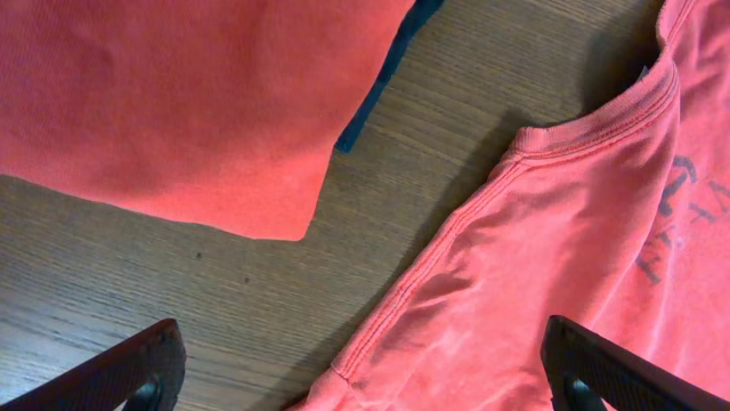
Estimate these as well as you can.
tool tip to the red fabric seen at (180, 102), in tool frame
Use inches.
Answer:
2.5 left, 1.9 up, 2.3 forward
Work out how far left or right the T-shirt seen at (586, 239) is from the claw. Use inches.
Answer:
5.3 right
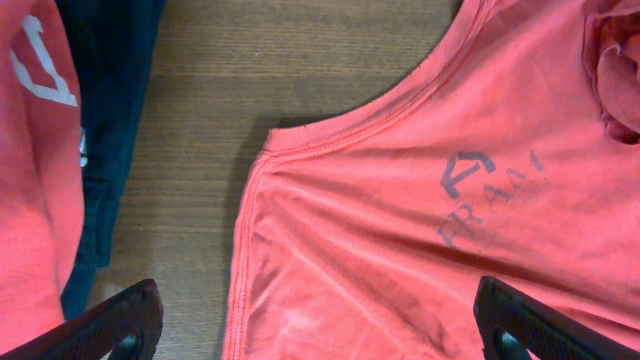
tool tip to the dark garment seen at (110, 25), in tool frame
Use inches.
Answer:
4.3 left, 2.8 up, 4.6 forward
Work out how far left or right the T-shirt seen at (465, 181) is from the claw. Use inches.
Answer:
4.1 right
